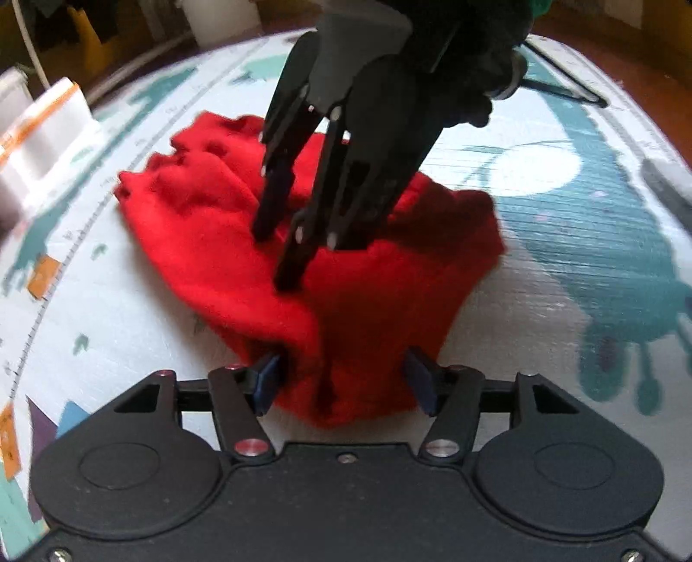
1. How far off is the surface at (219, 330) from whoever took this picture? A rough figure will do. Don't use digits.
Eighteen centimetres.
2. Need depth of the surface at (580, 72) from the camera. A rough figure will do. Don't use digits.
Thirty-nine centimetres.
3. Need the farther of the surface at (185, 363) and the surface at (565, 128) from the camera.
The surface at (565, 128).
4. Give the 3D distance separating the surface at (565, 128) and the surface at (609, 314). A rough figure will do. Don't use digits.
Twenty-five centimetres.
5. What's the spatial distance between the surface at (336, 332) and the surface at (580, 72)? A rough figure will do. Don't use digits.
Sixty-five centimetres.
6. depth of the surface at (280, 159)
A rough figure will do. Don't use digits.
Nineteen centimetres.
